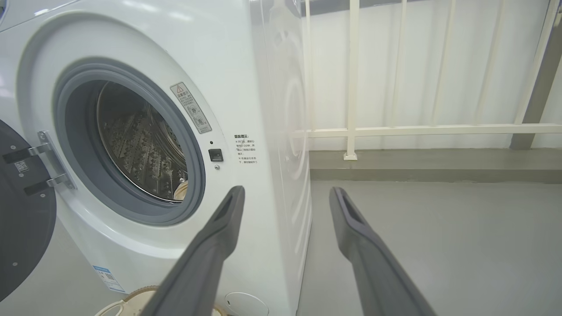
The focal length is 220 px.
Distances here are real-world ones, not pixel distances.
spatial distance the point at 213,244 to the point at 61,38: 47.0 centimeters
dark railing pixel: Not in view
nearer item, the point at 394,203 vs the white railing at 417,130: The point at 394,203
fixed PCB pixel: Fixed PCB not found
